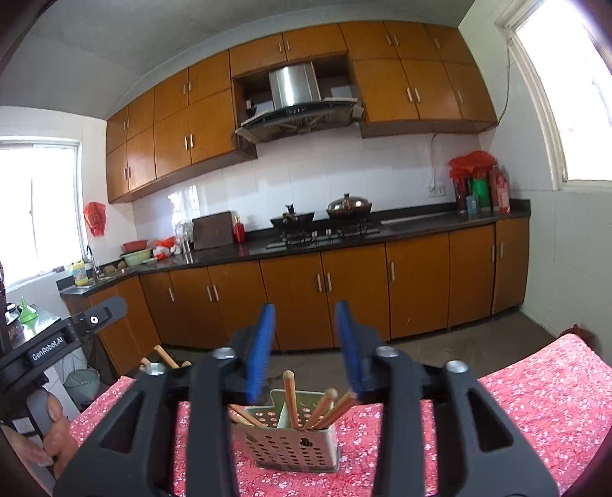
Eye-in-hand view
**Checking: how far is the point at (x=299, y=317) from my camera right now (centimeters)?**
Approx. 150.8 cm.

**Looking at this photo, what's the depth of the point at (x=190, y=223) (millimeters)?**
Approx. 2051 mm.

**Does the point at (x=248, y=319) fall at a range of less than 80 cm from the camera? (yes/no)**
No.

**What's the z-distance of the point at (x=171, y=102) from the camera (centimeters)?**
Approx. 155.4 cm.

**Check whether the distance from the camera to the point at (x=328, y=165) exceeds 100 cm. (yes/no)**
Yes.

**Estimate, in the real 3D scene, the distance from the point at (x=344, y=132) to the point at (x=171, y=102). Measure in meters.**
Approx. 1.568 m.

